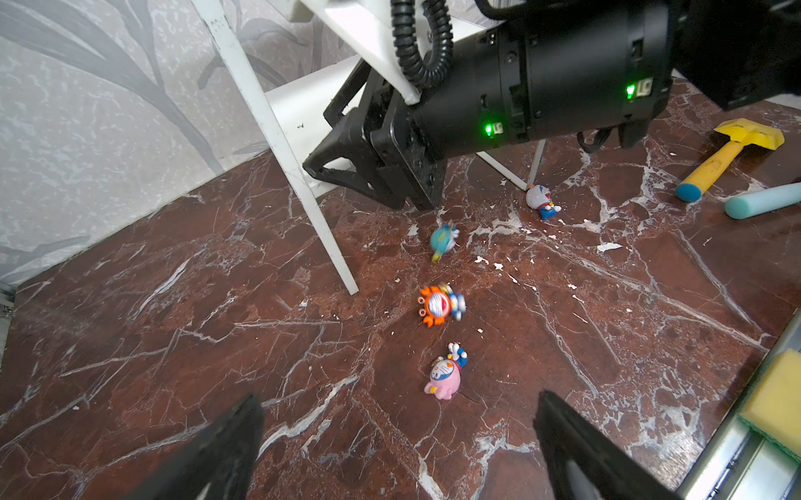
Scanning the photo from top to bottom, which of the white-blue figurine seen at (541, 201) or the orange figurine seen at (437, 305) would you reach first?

the white-blue figurine

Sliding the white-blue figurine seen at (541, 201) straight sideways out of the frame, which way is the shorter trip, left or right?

right

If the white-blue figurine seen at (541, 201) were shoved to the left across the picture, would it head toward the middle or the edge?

the middle

